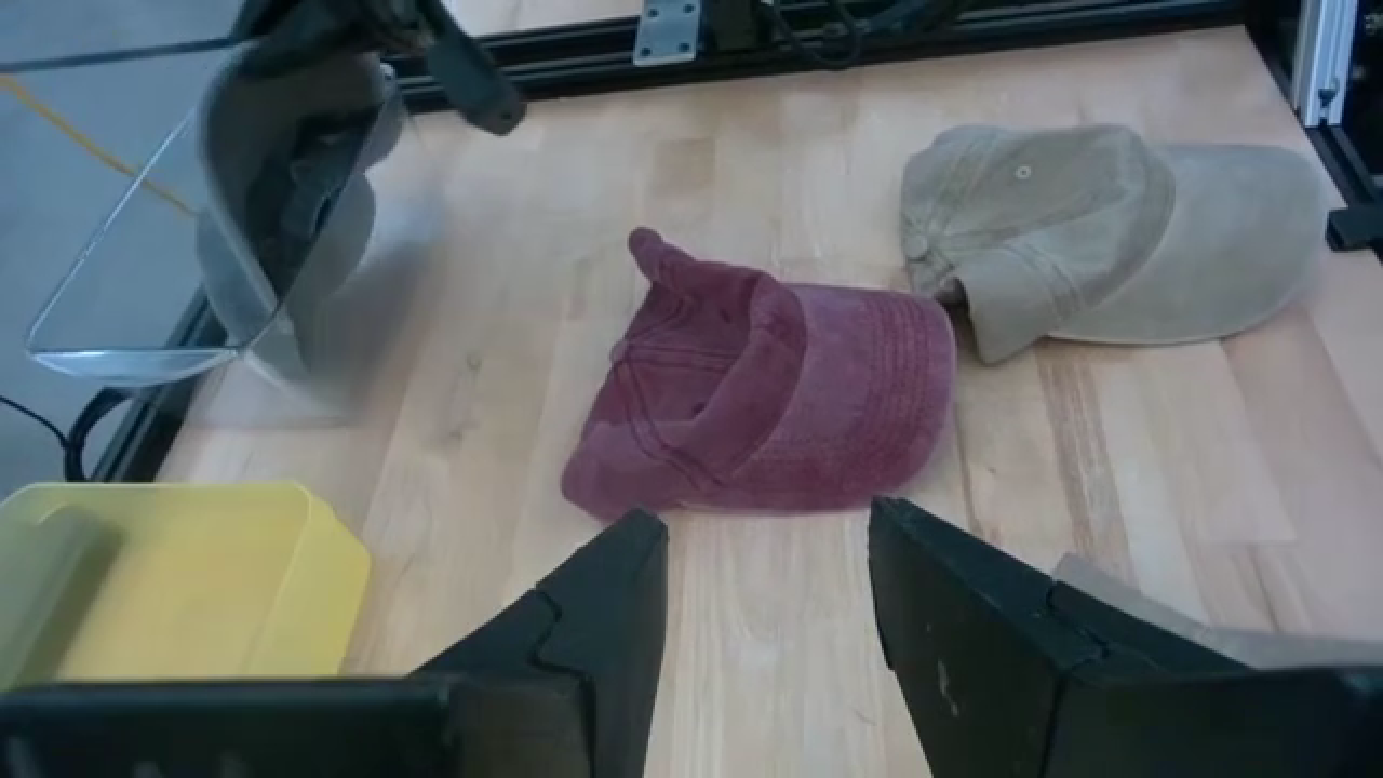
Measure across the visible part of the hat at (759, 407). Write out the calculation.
Physical size: about 18.4 cm
Edges: (609, 370), (932, 450)
Size in pixels = sqrt((932 - 609)^2 + (450 - 370)^2) = 333 px
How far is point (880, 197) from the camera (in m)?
0.46
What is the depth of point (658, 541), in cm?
9.1
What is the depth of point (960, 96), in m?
0.50
